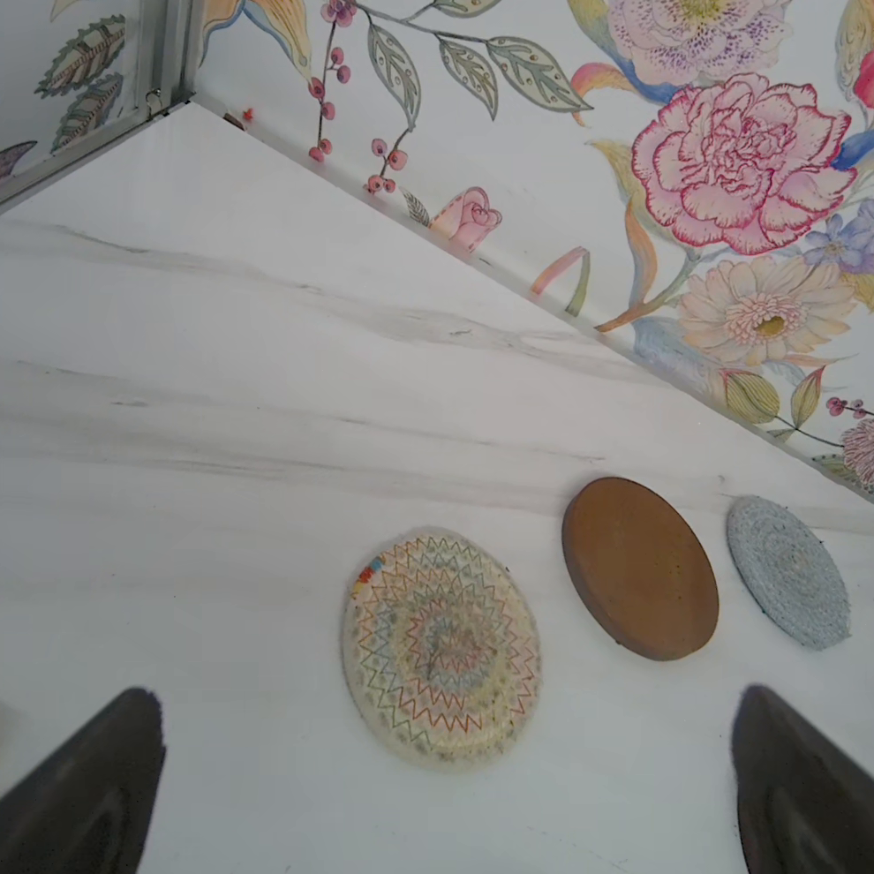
> Tell me the along-axis distance from the gripper's tips to the cream woven coaster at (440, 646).
A: 68 millimetres
B: 33 millimetres
C: 141 millimetres
C
> The gripper needs to line up with the cream woven coaster; what side-to-side move does that take (mm)?
4 millimetres to the left
